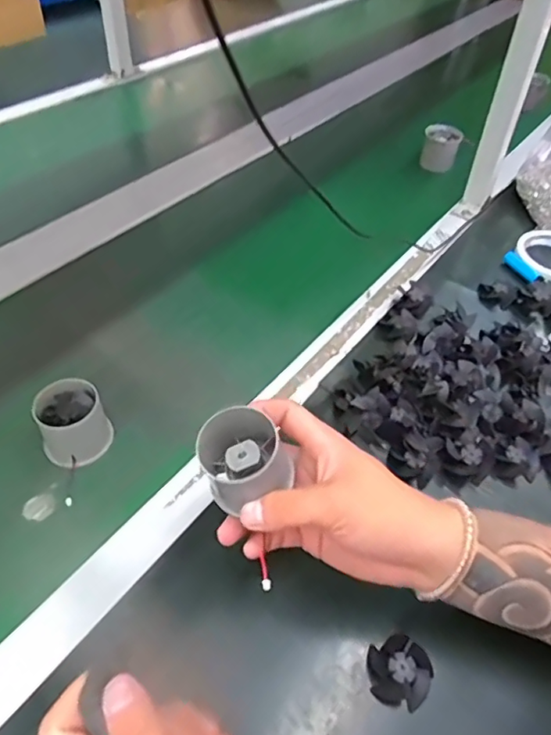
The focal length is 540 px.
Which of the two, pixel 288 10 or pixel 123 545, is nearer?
pixel 123 545

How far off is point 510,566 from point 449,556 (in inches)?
1.48

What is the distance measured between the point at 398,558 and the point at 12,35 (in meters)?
2.449

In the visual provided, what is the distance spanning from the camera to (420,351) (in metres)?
0.540

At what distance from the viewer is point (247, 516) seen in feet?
1.089

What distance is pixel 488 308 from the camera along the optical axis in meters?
0.612

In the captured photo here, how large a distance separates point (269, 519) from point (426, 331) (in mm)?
327

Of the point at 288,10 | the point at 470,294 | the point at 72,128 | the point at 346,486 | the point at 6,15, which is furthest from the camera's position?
the point at 6,15

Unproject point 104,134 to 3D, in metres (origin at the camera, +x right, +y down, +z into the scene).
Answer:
(-0.353, -0.480, 1.089)

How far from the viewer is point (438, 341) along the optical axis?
54.2 cm

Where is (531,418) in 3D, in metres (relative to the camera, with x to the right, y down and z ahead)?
(0.228, 0.045, 0.485)

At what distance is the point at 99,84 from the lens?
1025 mm

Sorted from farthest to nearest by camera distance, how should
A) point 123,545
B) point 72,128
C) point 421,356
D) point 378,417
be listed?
point 72,128, point 421,356, point 378,417, point 123,545

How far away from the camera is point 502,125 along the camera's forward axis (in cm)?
65.4

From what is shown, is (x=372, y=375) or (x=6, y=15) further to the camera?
(x=6, y=15)

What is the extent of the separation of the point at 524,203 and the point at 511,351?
0.312m

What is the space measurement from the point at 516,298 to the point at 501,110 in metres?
0.243

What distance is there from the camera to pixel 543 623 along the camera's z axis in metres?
0.339

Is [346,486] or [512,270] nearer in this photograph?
[346,486]

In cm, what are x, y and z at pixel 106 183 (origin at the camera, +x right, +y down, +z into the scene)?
(-36.2, -39.6, 114.0)

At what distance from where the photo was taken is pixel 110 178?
3.728 ft

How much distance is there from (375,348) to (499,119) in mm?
355

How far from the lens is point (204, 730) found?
291mm
